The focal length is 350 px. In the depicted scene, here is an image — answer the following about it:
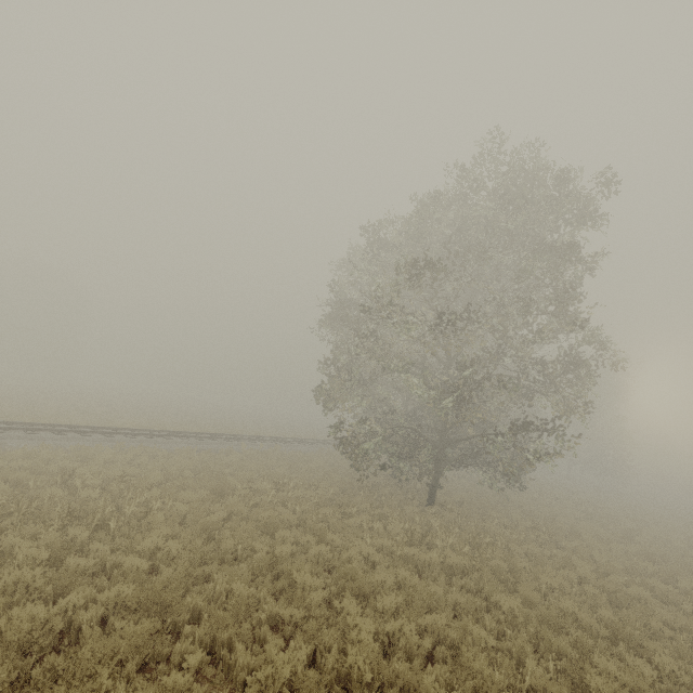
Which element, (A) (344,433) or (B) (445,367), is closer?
(B) (445,367)

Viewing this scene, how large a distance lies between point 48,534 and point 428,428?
56.5 feet

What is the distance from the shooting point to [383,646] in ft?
21.9

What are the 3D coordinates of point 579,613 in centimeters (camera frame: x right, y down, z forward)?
(568, 650, 844)

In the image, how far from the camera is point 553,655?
6621 millimetres

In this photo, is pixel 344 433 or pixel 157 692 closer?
pixel 157 692

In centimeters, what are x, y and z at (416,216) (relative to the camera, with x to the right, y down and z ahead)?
(322, -602, 1598)

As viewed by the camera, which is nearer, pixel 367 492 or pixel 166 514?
pixel 166 514

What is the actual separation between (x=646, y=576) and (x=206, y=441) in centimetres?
2300

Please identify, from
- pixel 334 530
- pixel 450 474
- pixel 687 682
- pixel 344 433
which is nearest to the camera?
pixel 687 682

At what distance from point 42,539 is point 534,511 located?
22700 mm

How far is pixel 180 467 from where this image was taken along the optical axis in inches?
596

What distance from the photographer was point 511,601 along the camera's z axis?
8.38 metres

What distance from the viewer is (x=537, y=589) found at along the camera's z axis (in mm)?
10258

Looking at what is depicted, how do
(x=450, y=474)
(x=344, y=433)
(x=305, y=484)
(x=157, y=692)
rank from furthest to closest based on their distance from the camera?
(x=344, y=433) → (x=450, y=474) → (x=305, y=484) → (x=157, y=692)

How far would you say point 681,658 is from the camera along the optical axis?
7926mm

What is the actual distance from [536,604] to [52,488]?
14.1m
